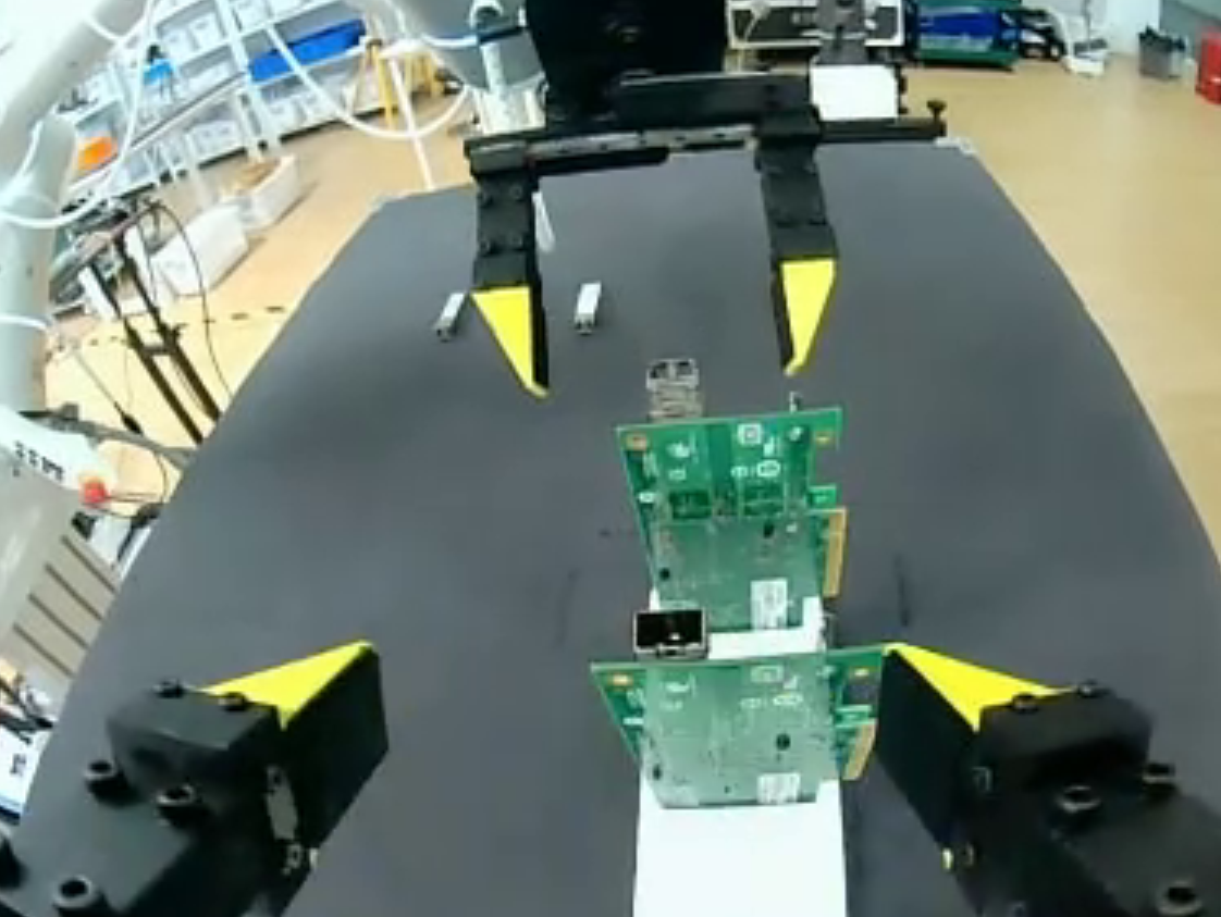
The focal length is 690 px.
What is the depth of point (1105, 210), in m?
1.955
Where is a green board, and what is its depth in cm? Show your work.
Pixel: (739, 520)
Opposite edges: (641, 531), (843, 515)
Size in the image = sqrt((843 - 641)^2 + (531 - 515)^2) = 203 px
Actual size ≈ 6.7 cm
Distance from the camera = focal length * actual size / size in the image = 690 * 6.7 / 203 = 22.8 cm
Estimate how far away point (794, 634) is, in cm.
27.0
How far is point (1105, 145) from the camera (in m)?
2.330
